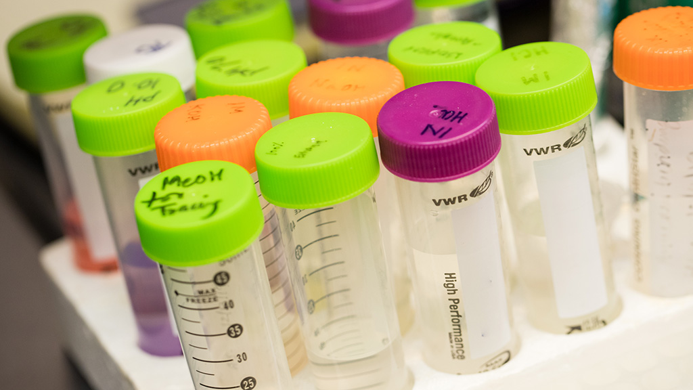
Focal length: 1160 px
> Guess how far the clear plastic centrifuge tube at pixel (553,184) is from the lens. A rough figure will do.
Estimated at 0.34 m.
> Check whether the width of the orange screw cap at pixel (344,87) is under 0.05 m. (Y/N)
Y.
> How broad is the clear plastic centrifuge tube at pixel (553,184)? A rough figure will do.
Around 0.03 m, I'd say.
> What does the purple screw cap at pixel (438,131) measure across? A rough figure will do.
0.03 m or so.
